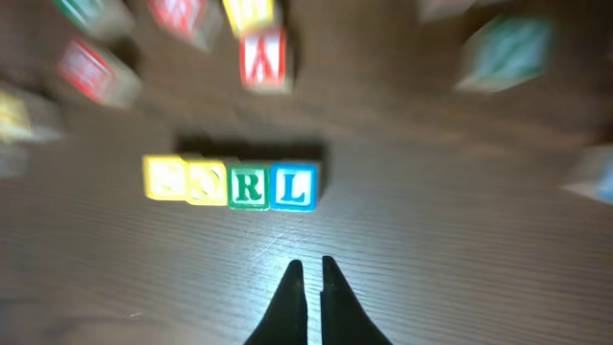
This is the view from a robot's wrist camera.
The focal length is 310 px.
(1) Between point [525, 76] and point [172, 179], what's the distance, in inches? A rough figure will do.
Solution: 9 in
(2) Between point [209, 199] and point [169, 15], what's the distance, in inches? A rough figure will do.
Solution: 5 in
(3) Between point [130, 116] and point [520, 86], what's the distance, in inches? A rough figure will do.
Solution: 12 in
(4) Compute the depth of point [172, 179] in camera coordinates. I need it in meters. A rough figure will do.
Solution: 0.23 m
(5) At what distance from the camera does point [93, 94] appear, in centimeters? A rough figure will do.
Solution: 23 cm
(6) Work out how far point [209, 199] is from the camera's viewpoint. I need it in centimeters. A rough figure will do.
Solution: 22 cm
